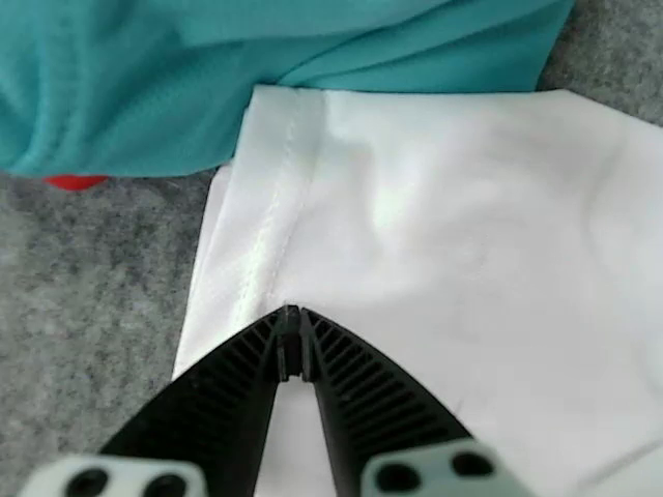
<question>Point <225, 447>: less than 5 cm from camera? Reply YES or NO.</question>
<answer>NO.</answer>
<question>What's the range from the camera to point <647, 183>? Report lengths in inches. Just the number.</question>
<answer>5.1</answer>
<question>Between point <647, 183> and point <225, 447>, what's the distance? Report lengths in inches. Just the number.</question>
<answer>5.0</answer>
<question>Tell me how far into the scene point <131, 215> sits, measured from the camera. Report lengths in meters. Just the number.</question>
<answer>0.133</answer>
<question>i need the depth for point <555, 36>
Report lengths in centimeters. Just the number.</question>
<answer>12.9</answer>
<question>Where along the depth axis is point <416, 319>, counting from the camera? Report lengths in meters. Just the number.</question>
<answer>0.128</answer>
